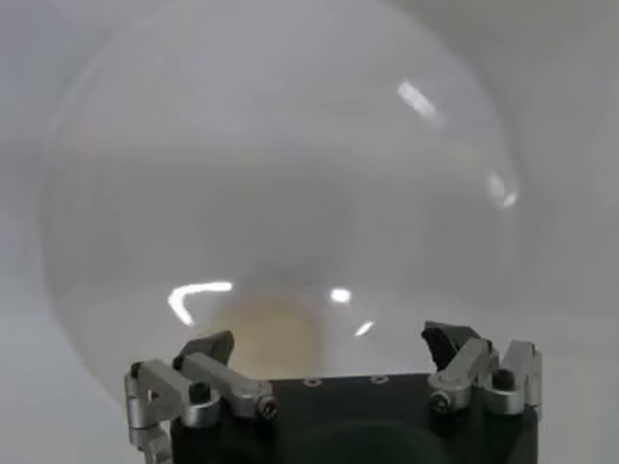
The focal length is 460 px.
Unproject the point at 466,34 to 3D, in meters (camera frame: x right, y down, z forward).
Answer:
(0.115, -0.144, 0.336)

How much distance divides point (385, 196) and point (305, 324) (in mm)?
107

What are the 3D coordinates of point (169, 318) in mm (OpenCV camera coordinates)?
(-97, 60, 318)

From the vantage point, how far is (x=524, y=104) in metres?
0.343

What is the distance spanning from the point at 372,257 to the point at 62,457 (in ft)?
0.837

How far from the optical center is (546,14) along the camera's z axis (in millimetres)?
343

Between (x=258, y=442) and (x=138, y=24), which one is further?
(x=138, y=24)

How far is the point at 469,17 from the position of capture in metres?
0.336

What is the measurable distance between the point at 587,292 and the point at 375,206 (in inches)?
7.22

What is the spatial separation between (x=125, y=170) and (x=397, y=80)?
197 mm

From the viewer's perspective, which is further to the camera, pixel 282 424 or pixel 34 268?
pixel 34 268

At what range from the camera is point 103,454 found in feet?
1.038

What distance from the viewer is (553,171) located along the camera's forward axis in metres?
0.349

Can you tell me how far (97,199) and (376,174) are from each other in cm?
19.1

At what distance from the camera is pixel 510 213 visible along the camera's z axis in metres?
0.344

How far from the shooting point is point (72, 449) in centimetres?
31.4

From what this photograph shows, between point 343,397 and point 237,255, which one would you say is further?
point 237,255

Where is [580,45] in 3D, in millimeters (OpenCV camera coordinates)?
(205, -141, 347)

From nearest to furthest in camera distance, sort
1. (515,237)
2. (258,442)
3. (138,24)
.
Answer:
1. (258,442)
2. (138,24)
3. (515,237)

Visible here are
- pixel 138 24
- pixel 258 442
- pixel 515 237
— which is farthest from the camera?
pixel 515 237

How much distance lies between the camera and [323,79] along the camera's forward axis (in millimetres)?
316

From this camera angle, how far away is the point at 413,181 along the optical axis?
0.331 m

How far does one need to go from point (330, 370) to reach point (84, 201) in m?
0.206
